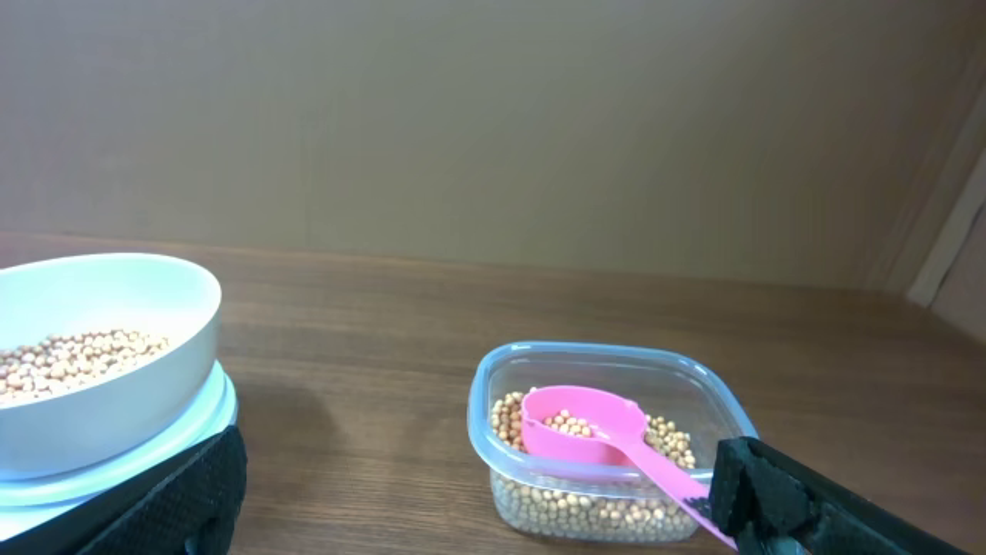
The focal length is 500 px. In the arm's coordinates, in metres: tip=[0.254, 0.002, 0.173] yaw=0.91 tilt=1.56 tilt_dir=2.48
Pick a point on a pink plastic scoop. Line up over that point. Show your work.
Pink plastic scoop: pixel (613, 415)
Where the gripper would land: below the image
Error right in the image ≈ 0.089 m
Error up in the image ≈ 0.179 m
Image right, in the arm's axes = (cos(yaw), sin(yaw)) = (cos(0.91), sin(0.91)) = (0.614, 0.790)
Image up, in the arm's axes = (-sin(yaw), cos(yaw)) = (-0.790, 0.614)
Move = error right * image right + error up * image up = 0.089 * (0.614, 0.790) + 0.179 * (-0.790, 0.614) = (-0.087, 0.180) m
New position = tip + move = (0.254, 0.002) + (-0.087, 0.180) = (0.167, 0.182) m
Distance to move = sqrt((-0.087)^2 + 0.180^2) = 0.200 m
Lined up before the move (within 0.02 m)? 0.200 >= 0.02, so no
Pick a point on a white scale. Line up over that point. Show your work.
White scale: pixel (39, 498)
Where the gripper would land: below the image
Error right in the image ≈ -0.209 m
Error up in the image ≈ 0.099 m
Image right, in the arm's axes = (cos(yaw), sin(yaw)) = (cos(0.91), sin(0.91)) = (0.614, 0.790)
Image up, in the arm's axes = (-sin(yaw), cos(yaw)) = (-0.790, 0.614)
Move = error right * image right + error up * image up = -0.209 * (0.614, 0.790) + 0.099 * (-0.790, 0.614) = (-0.207, -0.104) m
New position = tip + move = (0.254, 0.002) + (-0.207, -0.104) = (0.047, -0.102) m
Distance to move = sqrt((-0.207)^2 + (-0.104)^2) = 0.232 m
Lined up before the move (within 0.02 m)? 0.232 >= 0.02, so no
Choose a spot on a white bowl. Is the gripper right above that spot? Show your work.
White bowl: pixel (151, 293)
Where the gripper would land: below the image
Error right in the image ≈ -0.236 m
Error up in the image ≈ 0.243 m
Image right, in the arm's axes = (cos(yaw), sin(yaw)) = (cos(0.91), sin(0.91)) = (0.614, 0.790)
Image up, in the arm's axes = (-sin(yaw), cos(yaw)) = (-0.790, 0.614)
Move = error right * image right + error up * image up = -0.236 * (0.614, 0.790) + 0.243 * (-0.790, 0.614) = (-0.337, -0.037) m
New position = tip + move = (0.254, 0.002) + (-0.337, -0.037) = (-0.083, -0.035) m
Distance to move = sqrt((-0.337)^2 + (-0.037)^2) = 0.339 m
Lined up (within 0.02 m)? 0.339 >= 0.02, so no
